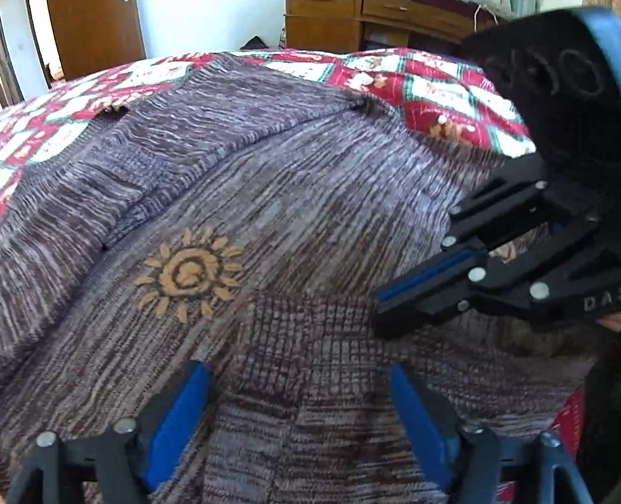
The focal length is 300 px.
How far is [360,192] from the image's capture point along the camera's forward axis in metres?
0.189

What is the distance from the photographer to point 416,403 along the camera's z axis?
81 mm

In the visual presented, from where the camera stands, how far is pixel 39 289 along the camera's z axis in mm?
117

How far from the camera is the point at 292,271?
0.144 metres

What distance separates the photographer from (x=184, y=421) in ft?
0.254

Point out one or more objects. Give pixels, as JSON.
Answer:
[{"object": "brown wooden door", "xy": [93, 8]}, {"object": "wooden dresser", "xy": [354, 8]}]

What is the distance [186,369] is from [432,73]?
418mm

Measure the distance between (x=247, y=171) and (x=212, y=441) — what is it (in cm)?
15.6

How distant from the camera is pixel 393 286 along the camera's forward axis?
12.2cm

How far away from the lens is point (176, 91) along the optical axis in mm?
264

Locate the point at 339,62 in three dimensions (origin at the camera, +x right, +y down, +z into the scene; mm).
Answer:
(44, -275, 368)

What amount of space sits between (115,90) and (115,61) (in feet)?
7.040

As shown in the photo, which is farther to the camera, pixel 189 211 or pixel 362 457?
pixel 189 211

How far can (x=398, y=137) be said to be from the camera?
0.249 meters

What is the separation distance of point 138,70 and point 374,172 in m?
0.473

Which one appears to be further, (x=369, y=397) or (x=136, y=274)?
(x=136, y=274)

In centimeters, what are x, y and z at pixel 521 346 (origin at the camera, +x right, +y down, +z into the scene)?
(12.8, 5.2, 14.1)

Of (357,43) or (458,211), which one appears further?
(357,43)
